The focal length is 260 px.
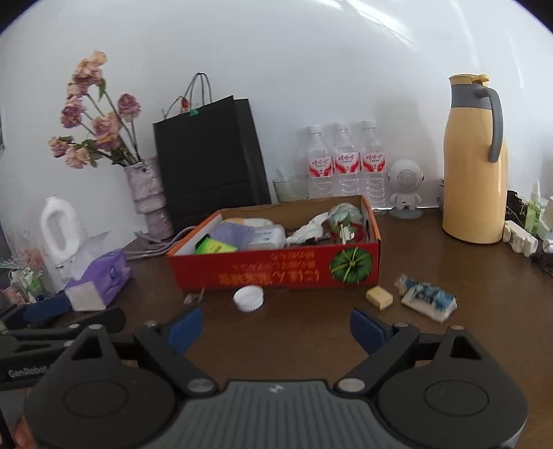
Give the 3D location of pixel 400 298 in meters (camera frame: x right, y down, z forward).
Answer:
(0.159, 0.065, 0.306)

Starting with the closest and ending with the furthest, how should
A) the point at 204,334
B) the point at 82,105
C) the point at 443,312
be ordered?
1. the point at 443,312
2. the point at 204,334
3. the point at 82,105

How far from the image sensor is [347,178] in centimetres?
55.8

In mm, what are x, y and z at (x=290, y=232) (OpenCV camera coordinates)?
(26, -35, 557)

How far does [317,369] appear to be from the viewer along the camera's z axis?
0.779 ft

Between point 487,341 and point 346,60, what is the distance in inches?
24.05

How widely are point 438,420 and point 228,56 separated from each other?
735mm

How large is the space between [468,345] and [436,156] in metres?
0.614

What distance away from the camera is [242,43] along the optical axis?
19.48 inches

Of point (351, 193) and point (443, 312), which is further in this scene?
point (351, 193)

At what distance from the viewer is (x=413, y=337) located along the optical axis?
0.255 feet

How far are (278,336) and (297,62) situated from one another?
1.931 feet

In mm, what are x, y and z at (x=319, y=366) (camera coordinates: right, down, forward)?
(42, 120, 240)

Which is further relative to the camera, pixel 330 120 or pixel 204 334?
pixel 330 120

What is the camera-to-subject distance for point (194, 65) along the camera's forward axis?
0.543 metres

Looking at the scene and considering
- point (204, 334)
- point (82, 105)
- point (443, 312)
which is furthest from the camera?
point (82, 105)

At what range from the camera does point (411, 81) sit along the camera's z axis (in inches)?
17.86

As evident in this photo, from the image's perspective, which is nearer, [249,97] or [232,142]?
[232,142]

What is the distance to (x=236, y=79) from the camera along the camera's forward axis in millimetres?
547

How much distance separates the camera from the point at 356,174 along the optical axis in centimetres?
55.3

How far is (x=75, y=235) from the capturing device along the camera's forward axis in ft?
1.559

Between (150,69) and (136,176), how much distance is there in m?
0.346

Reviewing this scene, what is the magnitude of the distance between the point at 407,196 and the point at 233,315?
0.461 metres
